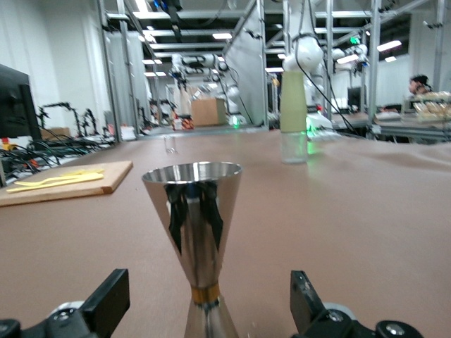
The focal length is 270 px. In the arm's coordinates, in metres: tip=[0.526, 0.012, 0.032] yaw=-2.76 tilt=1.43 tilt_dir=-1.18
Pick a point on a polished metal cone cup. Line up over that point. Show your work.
Polished metal cone cup: at (193, 195)
Where the gripper would land: (211, 274)
Error right in the picture: about 0.001 m
Error up in the picture: about -0.035 m (measured parallel to the ground, though from here the point appears above the landing spot)
Picture right, in the arm's axes = (cos(yaw), sin(yaw)) = (cos(-2.76), sin(-2.76)) = (-0.928, -0.372)
Picture up, in the arm's axes = (-sin(yaw), cos(yaw)) = (0.372, -0.928)
Move = error right * picture right + error up * picture up = 0.001 * (-0.928, -0.372) + (-0.035) * (0.372, -0.928) = (-0.014, 0.032) m
Goal = tip + move = (0.526, 0.012) + (-0.014, 0.032) = (0.512, 0.044) m
Length of the move = sqrt((-0.014)^2 + 0.032^2) = 0.035 m
Already lined up (within 0.02 m)? 0.035 >= 0.02, so no
